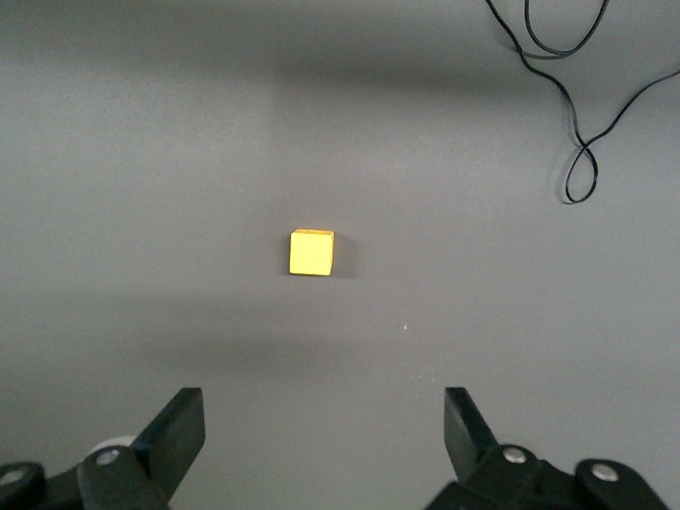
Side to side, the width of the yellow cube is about 4.9 cm.
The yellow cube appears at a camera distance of 50.0 cm.
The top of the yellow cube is 4.7 cm above the table.
